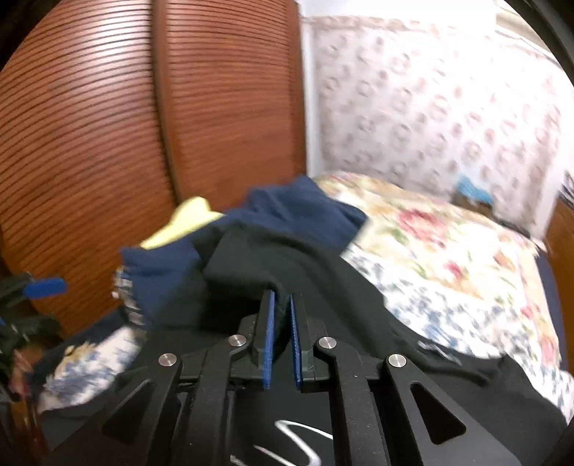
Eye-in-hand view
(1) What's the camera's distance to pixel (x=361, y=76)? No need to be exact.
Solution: Roughly 148 cm from the viewpoint.
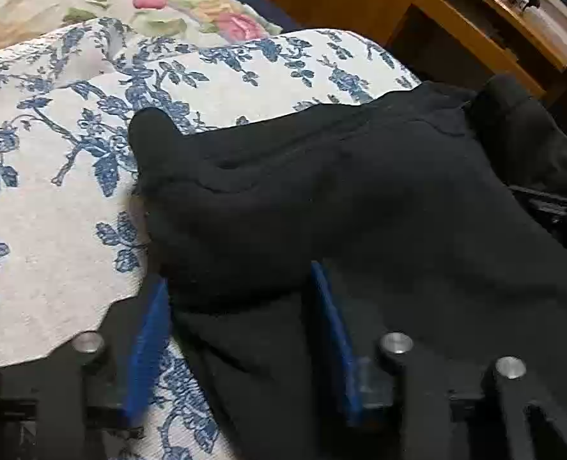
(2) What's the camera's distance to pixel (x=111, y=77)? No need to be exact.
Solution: Roughly 17 cm from the viewpoint.
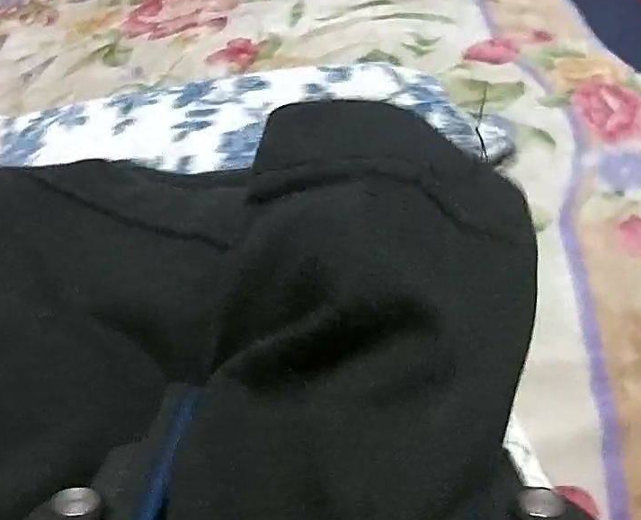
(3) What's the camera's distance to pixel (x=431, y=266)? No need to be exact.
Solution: Roughly 12 cm from the viewpoint.
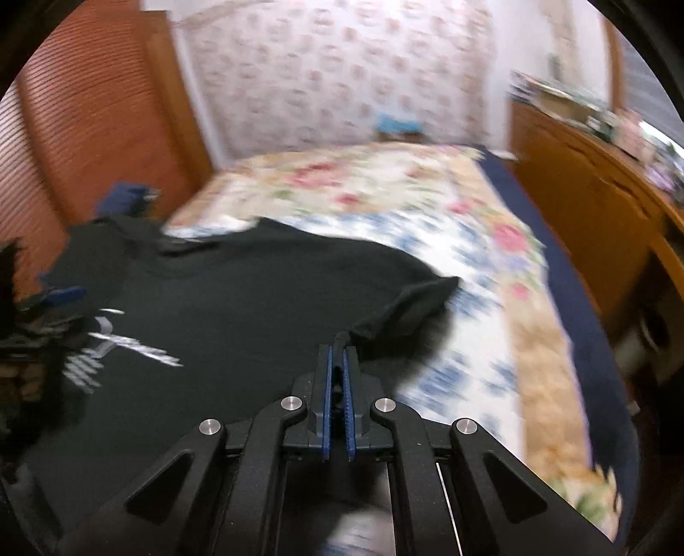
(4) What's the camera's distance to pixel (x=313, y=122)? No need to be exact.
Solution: Roughly 173 cm from the viewpoint.
